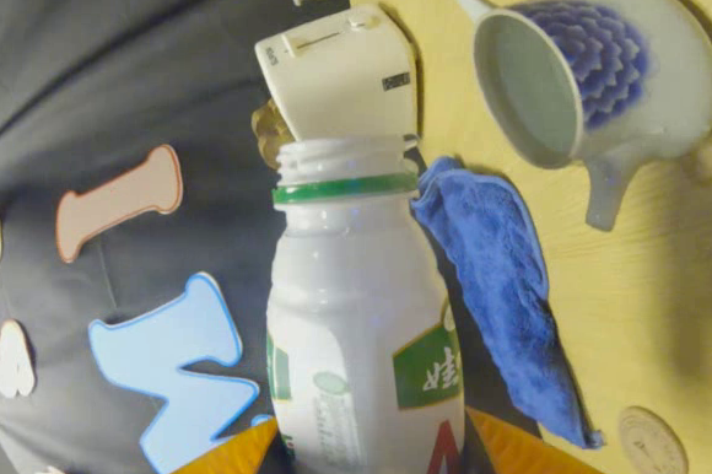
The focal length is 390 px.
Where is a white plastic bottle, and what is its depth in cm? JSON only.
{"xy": [362, 341], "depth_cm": 9.2}
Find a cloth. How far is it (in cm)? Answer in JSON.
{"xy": [472, 213], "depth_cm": 39.4}
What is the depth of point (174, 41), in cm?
45.5
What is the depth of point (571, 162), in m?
0.10
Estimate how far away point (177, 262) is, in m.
0.57
